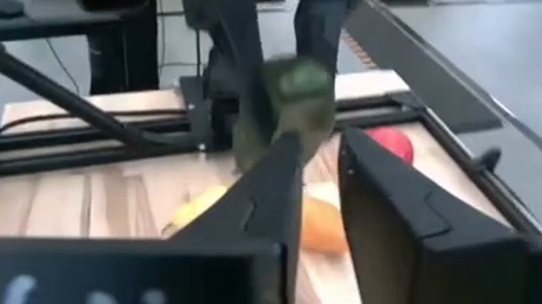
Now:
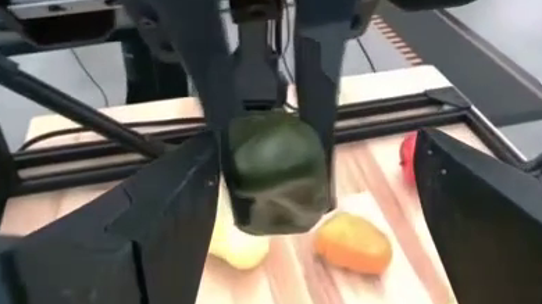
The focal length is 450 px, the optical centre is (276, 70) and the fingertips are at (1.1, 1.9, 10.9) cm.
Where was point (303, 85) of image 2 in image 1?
[311, 48]
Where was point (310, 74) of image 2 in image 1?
[316, 40]
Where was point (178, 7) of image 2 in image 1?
out of view
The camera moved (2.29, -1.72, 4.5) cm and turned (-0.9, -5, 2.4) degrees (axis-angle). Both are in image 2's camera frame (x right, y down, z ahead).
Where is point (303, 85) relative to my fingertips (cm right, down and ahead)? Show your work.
Same point in image 1: (311, 48)
Lens distortion: small
Without the rotation = (311, 48) rotated by (0.9, 5, -2.4) degrees = (350, 38)
Shift in x = 350 - 303 = 47 px
Pixels from centre = 350 - 276 = 74 px
Depth = (focal length · move right - pixels from centre · move ahead) / shift = (450 · 2.29 - 74 · 4.5) / 47 = (1030.5 - 333) / 47 = 697.5 / 47 = 14.8 cm
Right of the camera = (x - centre x) · depth / focal length = (303 - 276) · 14.8 / 450 = 0.9 cm
Down from the camera = (y - centre y) · depth / focal length = (85 - 70) · 14.8 / 450 = 0.5 cm
Offset = (right, down, depth) - fingertips = (0.9, 0.5, 14.8) - (1.1, 1.9, 10.9) = (-0.2, -1.4, 3.9) cm
If I closed now, would that point be between the fingertips? no
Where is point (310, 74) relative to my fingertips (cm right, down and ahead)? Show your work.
Same point in image 1: (316, 40)
Lens distortion: small
Without the rotation = (316, 40) rotated by (0.9, 5, -2.4) degrees = (355, 30)
Shift in x = 355 - 310 = 45 px
Pixels from centre = 355 - 276 = 79 px
Depth = (focal length · move right - pixels from centre · move ahead) / shift = (450 · 2.29 - 79 · 4.5) / 45 = (1030.5 - 355.5) / 45 = 675 / 45 = 15.0 cm
Right of the camera = (x - centre x) · depth / focal length = (310 - 276) · 15.0 / 450 = 1.1 cm
Down from the camera = (y - centre y) · depth / focal length = (74 - 70) · 15.0 / 450 = 0.1 cm
Offset = (right, down, depth) - fingertips = (1.1, 0.1, 15.0) - (1.1, 1.9, 10.9) = (0.0, -1.8, 4.1) cm
If I closed now, would that point be between the fingertips? no
